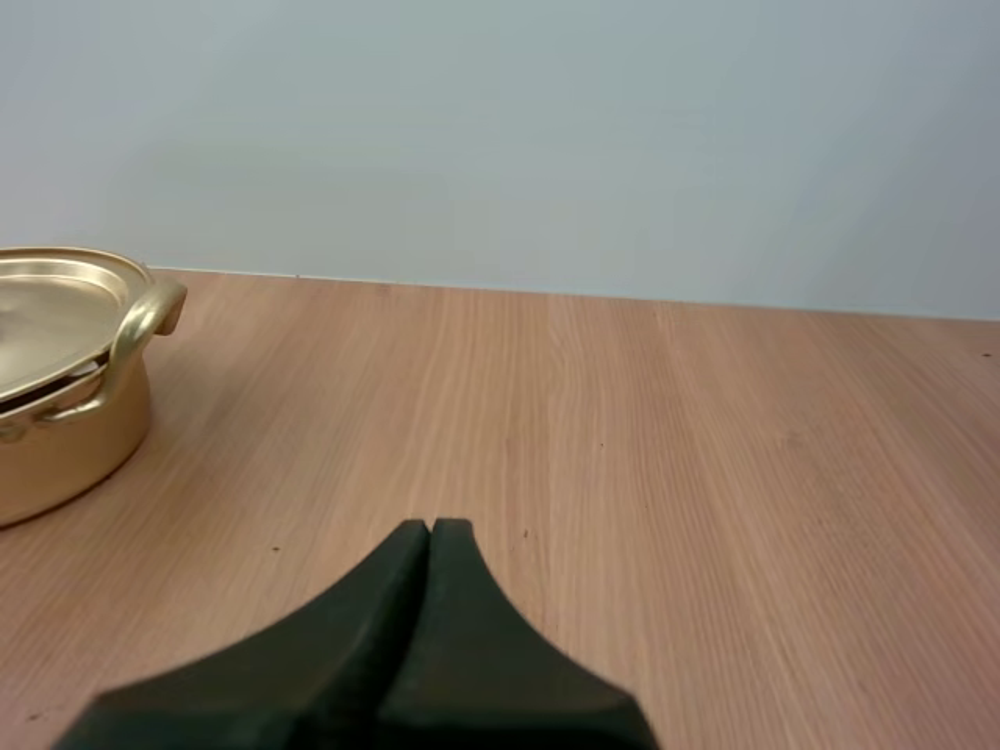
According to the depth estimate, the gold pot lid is 29.0 cm from the camera.
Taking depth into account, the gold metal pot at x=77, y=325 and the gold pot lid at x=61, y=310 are 2.0 cm apart.
